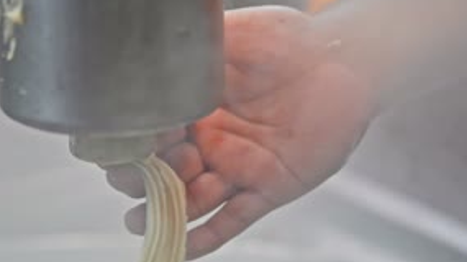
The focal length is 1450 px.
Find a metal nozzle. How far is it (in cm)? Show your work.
Pixel: (112, 148)
Endpoints: (71, 149), (154, 148)
Span in the image = sqrt((154 - 71)^2 + (149 - 148)^2) = 83 px
Actual span: about 5.0 cm
Depth = focal length * actual span / span in the image = 1450 * 5.0 / 83 = 87.3 cm
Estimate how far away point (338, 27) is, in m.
1.238
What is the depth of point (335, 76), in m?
1.210
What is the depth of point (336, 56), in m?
1.217
